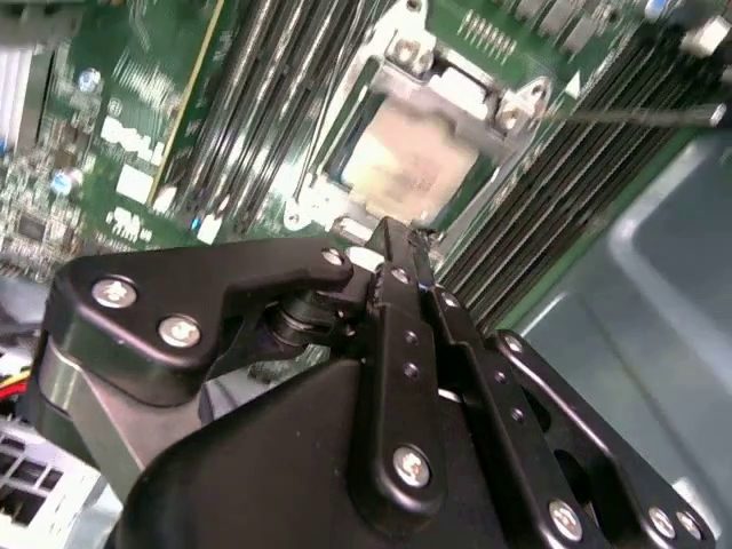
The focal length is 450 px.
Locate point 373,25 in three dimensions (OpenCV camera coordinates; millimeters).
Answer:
(3, -87, 158)

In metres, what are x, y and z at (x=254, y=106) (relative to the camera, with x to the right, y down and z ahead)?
(-0.042, -0.063, 0.172)

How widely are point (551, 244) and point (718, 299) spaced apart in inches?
2.64

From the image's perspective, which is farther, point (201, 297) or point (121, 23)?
point (121, 23)

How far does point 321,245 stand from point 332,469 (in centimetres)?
6.2

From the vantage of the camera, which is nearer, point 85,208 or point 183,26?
point 183,26

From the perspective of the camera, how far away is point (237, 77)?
0.545 feet

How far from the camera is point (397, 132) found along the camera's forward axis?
0.17m

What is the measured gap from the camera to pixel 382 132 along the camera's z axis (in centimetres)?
17.1

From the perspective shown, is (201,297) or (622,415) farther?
(622,415)

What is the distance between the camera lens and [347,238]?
0.650 feet

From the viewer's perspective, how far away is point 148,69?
0.17 metres

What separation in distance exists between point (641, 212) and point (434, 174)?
9.0cm

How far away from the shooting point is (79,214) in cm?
20.1

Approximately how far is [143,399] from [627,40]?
18.6cm

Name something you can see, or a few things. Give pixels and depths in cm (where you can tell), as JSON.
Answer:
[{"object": "thin metal lever", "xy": [641, 112]}, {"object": "cpu cover", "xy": [448, 84], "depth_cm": 16.4}]

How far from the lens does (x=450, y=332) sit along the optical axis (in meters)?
0.11

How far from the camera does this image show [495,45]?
6.34 inches
